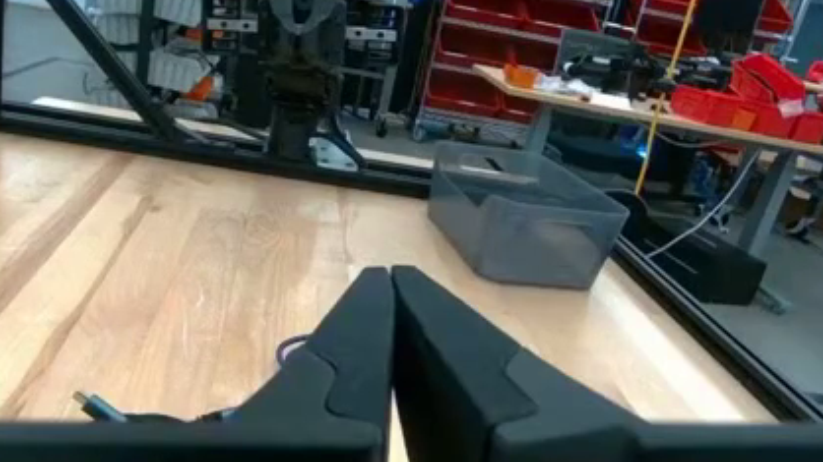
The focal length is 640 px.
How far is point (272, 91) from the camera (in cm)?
72.9
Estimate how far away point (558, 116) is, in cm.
303.5
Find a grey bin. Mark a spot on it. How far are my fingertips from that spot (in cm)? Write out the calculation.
Where the fingertips would meet: at (384, 290), depth ≈ 10.9 cm
Grey bin: at (524, 217), depth ≈ 55.1 cm
Ahead = object depth − fingertip depth = 55.1 − 10.9 = 44.2 cm
Right of the fingertips ≈ 16.4 cm
Down from the fingertips ≈ 1.2 cm
Total distance = √(ahead² + right² + down²) = √(44.2² + 16.4² + 1.2²) = 47.2 cm
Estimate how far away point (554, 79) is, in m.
2.595
